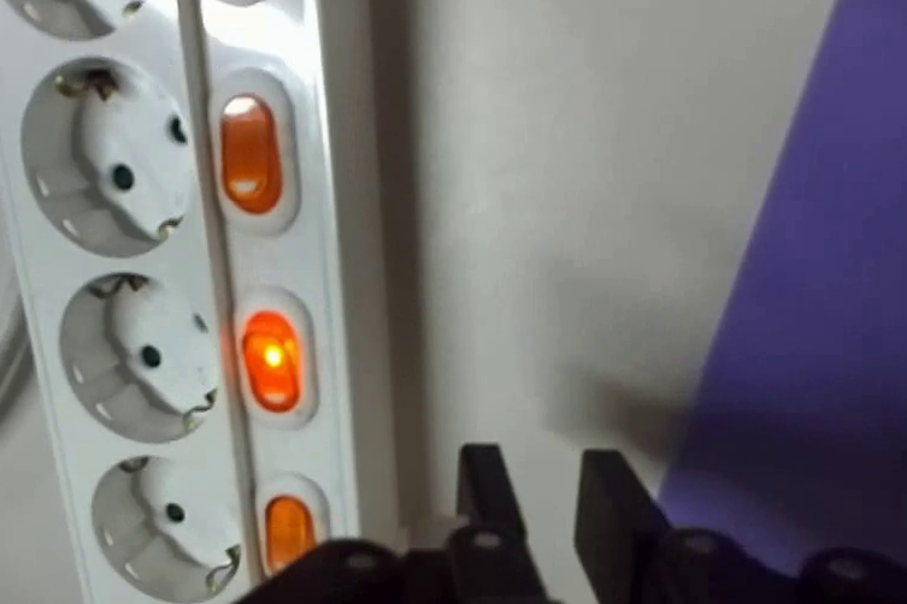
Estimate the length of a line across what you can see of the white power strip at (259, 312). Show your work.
Physical size ≈ 7.8 cm
Edges: (30, 326), (384, 305)
Size in the image = sqrt((384 - 30)^2 + (326 - 305)^2) = 355 px
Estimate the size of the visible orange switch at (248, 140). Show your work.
Physical size ≈ 2.2 cm
Edges: (244, 94), (255, 214)
Size in the image = sqrt((255 - 244)^2 + (214 - 94)^2) = 121 px
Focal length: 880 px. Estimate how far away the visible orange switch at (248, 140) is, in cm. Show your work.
Depth = focal length * physical size / size in the image = 880 * 2.2 / 121 = 16.0 cm
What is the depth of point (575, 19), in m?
0.181
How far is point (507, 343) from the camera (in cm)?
21.0
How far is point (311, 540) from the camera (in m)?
0.199
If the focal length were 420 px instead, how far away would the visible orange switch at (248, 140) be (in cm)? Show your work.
Depth = focal length * physical size / size in the image = 420 * 2.2 / 121 = 7.6 cm
